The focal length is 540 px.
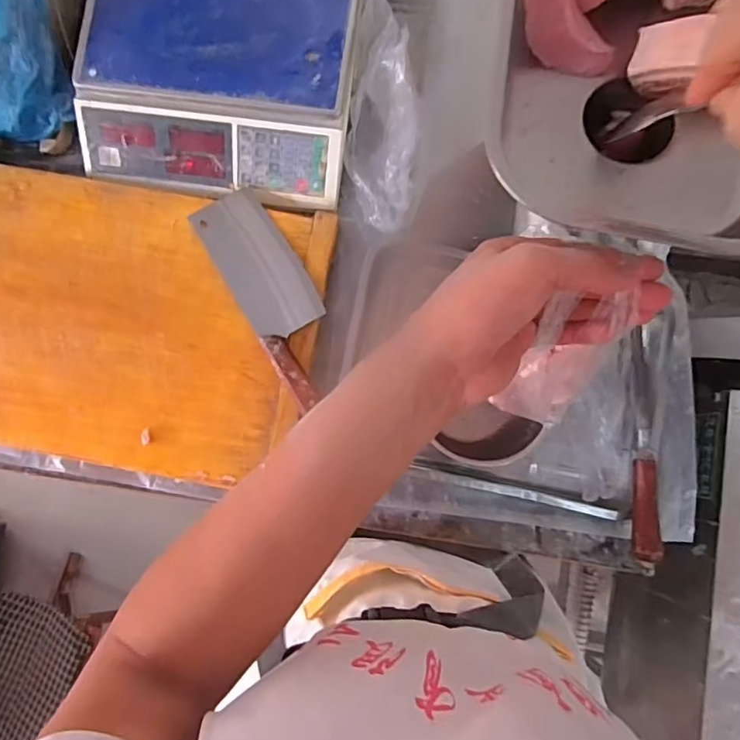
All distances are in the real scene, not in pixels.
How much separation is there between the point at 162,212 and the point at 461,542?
22.33 inches

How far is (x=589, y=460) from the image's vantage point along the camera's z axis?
68.8 centimetres

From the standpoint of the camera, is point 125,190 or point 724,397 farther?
point 724,397

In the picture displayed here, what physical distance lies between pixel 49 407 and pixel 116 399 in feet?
0.272

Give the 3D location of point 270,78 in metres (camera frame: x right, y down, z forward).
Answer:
(-0.123, -0.349, 0.647)

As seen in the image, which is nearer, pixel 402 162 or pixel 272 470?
pixel 272 470

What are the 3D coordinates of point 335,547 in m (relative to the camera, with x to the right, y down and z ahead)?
(-0.023, 0.111, 0.338)

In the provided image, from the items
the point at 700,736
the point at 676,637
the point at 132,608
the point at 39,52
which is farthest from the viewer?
the point at 676,637

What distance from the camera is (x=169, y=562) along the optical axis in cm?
31.5

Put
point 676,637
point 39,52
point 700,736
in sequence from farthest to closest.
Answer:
point 676,637, point 700,736, point 39,52

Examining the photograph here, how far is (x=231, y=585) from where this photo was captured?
302 mm

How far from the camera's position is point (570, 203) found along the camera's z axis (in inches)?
14.03

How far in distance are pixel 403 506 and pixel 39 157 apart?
66.9 centimetres

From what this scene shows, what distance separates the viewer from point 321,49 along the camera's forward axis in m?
0.658

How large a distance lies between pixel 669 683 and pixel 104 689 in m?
0.779

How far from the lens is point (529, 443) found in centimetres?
65.7

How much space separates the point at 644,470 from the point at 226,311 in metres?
0.537

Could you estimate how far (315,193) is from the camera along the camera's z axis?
27.82 inches

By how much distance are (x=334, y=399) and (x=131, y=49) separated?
23.18 inches

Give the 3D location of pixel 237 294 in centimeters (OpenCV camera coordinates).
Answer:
(-17.0, -9.5, 67.2)

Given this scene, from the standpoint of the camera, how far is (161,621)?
29.5 centimetres

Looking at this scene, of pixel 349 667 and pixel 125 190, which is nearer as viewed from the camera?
pixel 349 667

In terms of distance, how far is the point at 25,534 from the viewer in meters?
1.444
